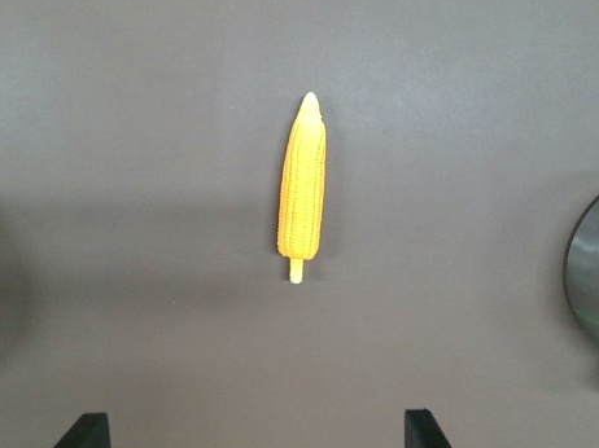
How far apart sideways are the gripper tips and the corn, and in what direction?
right by 3 cm

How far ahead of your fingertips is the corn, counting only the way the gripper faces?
38 cm

